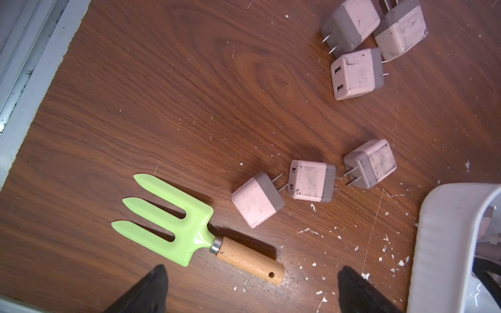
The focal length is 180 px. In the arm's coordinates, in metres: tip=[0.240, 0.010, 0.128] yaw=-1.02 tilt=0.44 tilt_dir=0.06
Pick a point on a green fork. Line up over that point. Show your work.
Green fork: pixel (194, 237)
Spot straight below the gripper: (229, 203)
Offset right in the image ≈ -0.040 m
Offset up in the image ≈ -0.028 m
Image right, in the arm's axes = (cos(yaw), sin(yaw)) = (cos(-1.02), sin(-1.02)) = (0.523, -0.852)
Image up, in the arm's axes = (-sin(yaw), cos(yaw)) = (0.852, 0.523)
Move = offset right * image right + offset up * image up = -0.040 * (0.523, -0.852) + (-0.028) * (0.852, 0.523) = (-0.045, 0.019) m
New position = tip + move = (0.240, 0.010) + (-0.045, 0.019) = (0.195, 0.029) m
Distance to move = sqrt((-0.045)^2 + 0.019^2) = 0.049 m
Lined up to begin with (within 0.02 m)? 0.049 >= 0.02, so no
